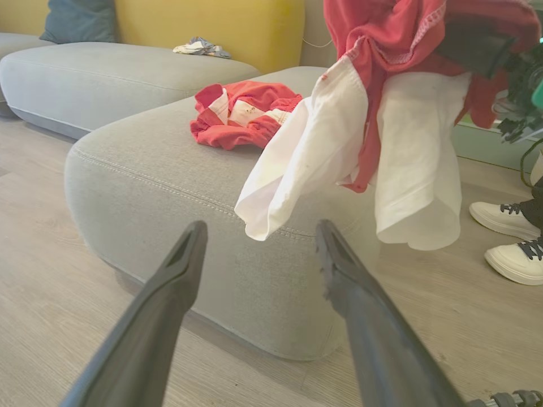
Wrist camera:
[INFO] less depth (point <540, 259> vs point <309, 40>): Point <540, 259>
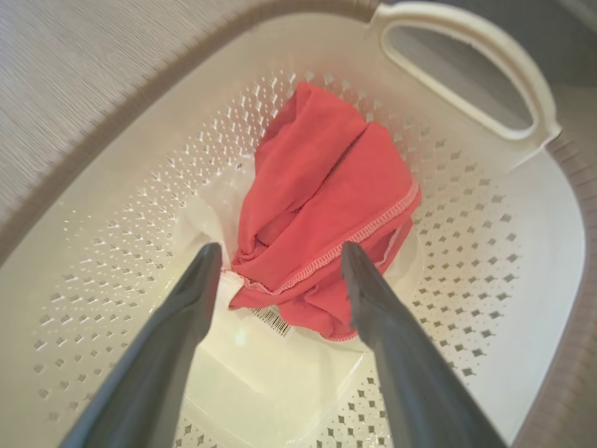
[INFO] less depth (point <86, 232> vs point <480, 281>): Point <86, 232>
